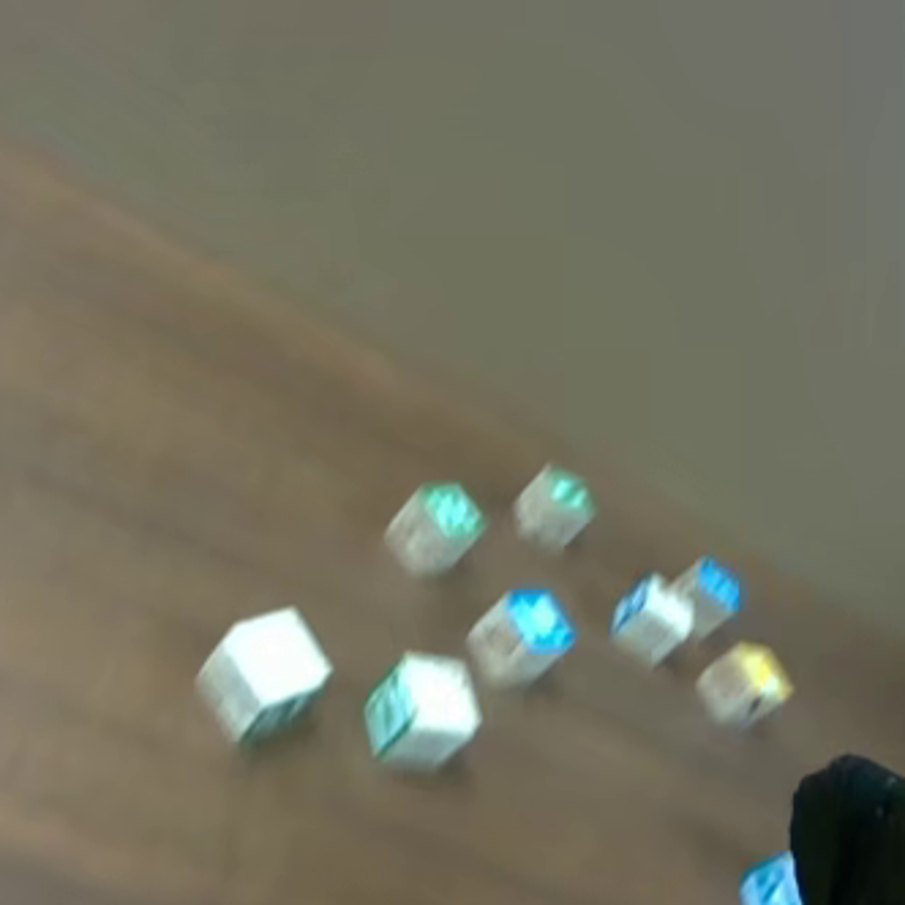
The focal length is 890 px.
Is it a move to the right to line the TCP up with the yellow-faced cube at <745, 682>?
Yes.
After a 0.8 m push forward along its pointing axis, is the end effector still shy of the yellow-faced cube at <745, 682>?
No.
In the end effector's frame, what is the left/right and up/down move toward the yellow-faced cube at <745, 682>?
0.194 m right; 0.237 m down.
